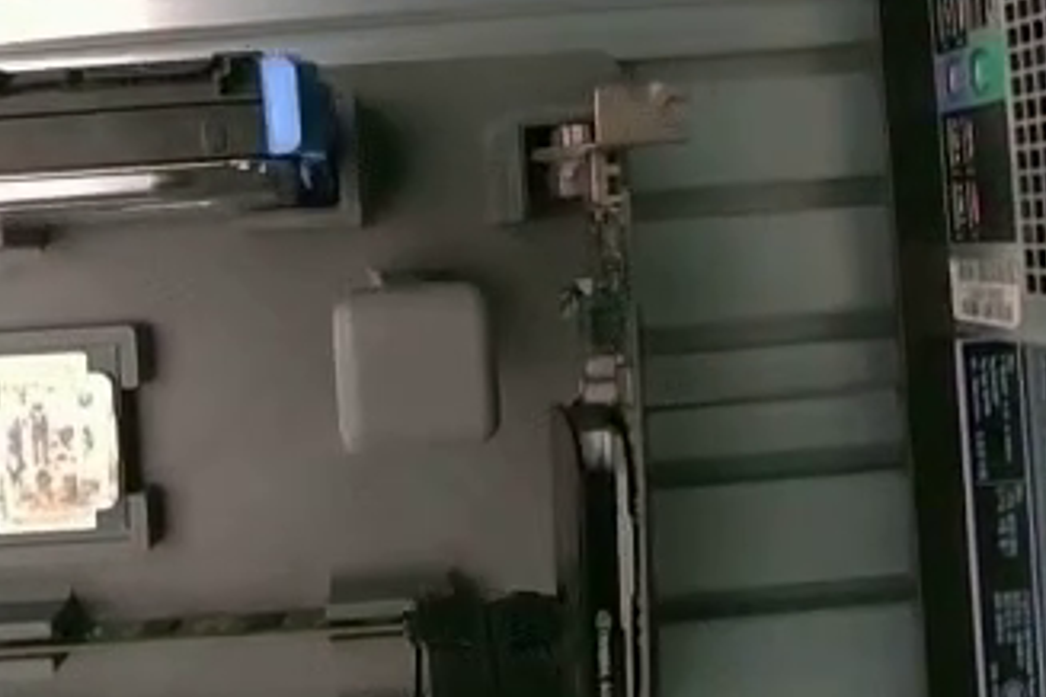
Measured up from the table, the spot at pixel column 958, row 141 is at 2.9 centimetres.
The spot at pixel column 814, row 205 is 0.0 centimetres above the table.
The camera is 37.2 centimetres above the table.
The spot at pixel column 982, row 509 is 1.8 centimetres above the table.
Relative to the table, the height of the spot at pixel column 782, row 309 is 0.0 centimetres.
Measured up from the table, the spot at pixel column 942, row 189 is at 1.9 centimetres.
